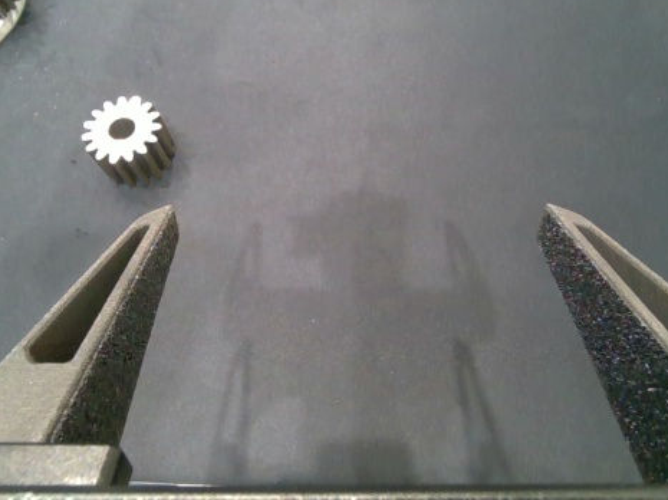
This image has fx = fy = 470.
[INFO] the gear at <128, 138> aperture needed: 4.0cm
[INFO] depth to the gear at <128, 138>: 23.8cm
